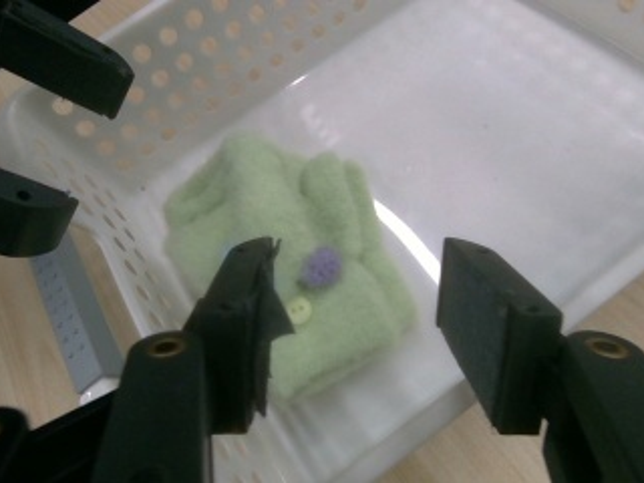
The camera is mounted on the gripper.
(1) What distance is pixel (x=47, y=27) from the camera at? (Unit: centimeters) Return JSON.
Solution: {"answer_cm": 14.2}
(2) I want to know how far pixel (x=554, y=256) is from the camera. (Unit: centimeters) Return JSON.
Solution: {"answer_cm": 19.6}
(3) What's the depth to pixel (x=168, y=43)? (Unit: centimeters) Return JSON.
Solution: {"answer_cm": 21.1}
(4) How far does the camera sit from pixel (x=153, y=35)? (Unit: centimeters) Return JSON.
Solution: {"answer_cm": 20.4}
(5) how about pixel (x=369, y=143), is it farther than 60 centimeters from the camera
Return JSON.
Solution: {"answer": false}
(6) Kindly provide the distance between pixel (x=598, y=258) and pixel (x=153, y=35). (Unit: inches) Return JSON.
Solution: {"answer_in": 8.9}
